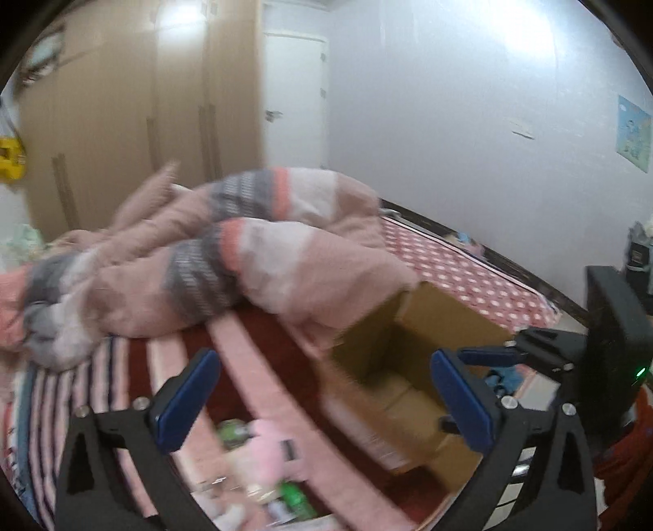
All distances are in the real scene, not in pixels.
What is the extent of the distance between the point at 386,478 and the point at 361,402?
0.174 metres

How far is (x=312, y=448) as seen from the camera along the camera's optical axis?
0.292 metres

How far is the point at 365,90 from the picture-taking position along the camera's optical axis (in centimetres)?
202.6

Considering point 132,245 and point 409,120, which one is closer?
point 132,245

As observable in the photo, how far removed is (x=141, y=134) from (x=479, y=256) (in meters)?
2.628

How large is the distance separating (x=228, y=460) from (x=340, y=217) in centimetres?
64.9

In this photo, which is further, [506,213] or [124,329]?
[506,213]

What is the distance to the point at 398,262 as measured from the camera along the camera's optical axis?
0.456m

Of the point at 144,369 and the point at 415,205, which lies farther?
the point at 415,205

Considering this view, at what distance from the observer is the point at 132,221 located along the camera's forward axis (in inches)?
23.68

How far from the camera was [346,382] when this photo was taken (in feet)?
0.670

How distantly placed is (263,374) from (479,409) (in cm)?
38.3

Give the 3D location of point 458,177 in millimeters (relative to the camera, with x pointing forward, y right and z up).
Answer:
(1707, 1079, 796)

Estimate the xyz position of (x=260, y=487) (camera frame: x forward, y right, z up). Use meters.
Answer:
(0.213, -0.078, -0.252)

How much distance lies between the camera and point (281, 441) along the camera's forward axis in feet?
0.854

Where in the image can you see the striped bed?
(179, 367)

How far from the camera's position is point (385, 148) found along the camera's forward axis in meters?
2.194

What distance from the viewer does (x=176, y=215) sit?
1.765ft
